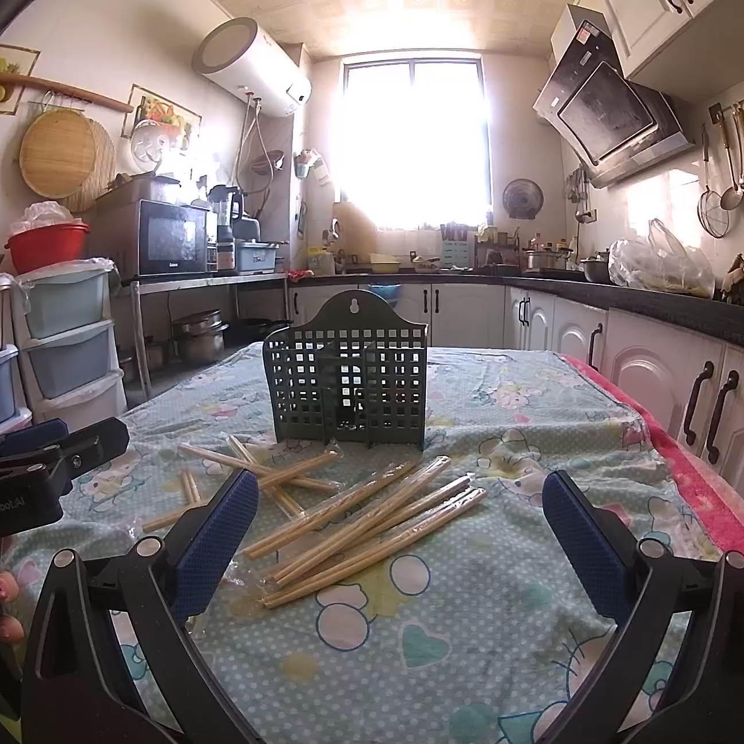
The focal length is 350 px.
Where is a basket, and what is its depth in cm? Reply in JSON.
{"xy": [347, 373], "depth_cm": 36.5}
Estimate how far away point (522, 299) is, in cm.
150.3
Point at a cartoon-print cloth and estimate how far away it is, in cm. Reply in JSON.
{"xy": [468, 636], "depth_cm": 14.8}
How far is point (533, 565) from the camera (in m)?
0.195
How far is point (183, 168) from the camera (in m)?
1.318
